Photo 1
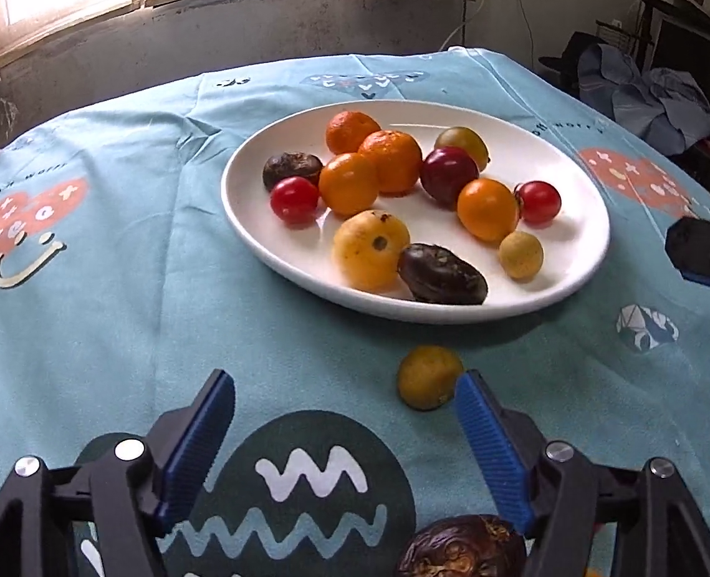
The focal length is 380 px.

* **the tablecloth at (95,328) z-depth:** 17.6 cm
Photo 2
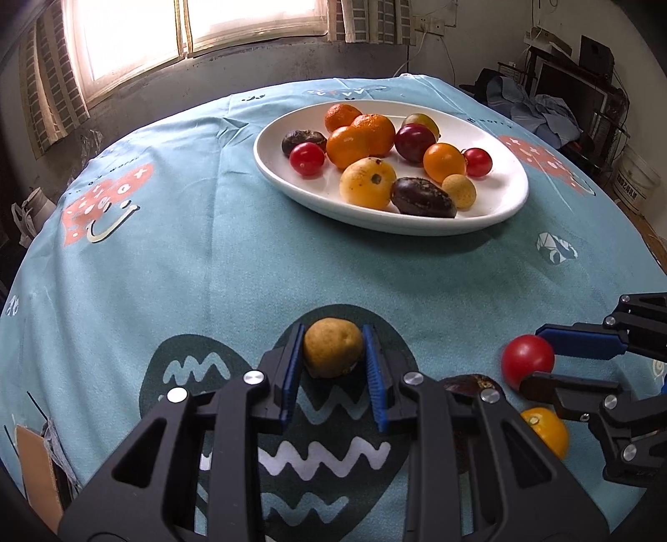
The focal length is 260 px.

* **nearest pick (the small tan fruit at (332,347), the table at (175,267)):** the small tan fruit
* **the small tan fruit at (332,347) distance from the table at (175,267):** 12.4 cm
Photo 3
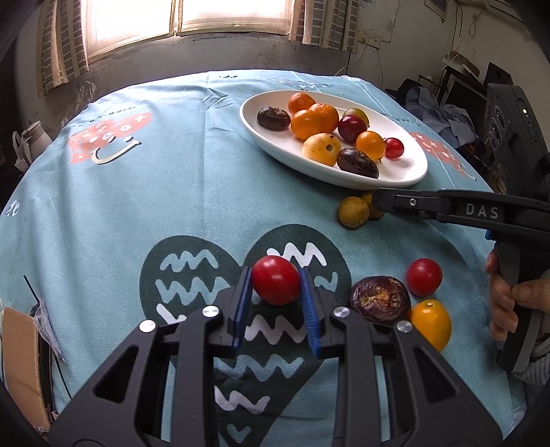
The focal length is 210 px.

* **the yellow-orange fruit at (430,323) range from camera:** 9.0 cm
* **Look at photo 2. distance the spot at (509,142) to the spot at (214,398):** 40.6 cm
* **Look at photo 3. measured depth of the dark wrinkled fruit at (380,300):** 10.9 cm
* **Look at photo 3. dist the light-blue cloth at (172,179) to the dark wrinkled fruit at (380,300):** 19.8 cm
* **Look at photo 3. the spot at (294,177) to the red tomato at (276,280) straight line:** 11.9 cm
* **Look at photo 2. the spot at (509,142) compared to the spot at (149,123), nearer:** the spot at (509,142)
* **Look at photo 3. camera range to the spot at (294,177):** 20.3 cm
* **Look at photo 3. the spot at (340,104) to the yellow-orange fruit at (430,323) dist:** 35.5 cm
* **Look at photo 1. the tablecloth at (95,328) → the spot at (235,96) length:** 34.8 cm
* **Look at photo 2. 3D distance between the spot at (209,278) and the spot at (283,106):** 30.4 cm
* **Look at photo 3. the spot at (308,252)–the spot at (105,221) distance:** 17.5 cm
